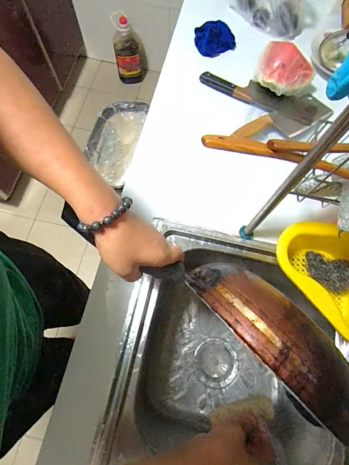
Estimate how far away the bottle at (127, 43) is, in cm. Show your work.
Opposite edges: (120, 11), (134, 84)
True size ≈ 42.9 cm
Size in pixels = sqrt((134 - 120)^2 + (84 - 11)^2) = 74 px
Focal length ≈ 270 px
Depth = focal length * true size / size in pixels = 270 * 42.9 / 74 = 156.5 cm
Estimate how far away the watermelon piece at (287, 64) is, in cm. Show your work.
Opposite edges: (254, 72), (314, 72)
True size ≈ 14.0 cm
Size in pixels = 314 - 254 = 60 px
Depth = focal length * true size / size in pixels = 270 * 14.0 / 60 = 63.0 cm
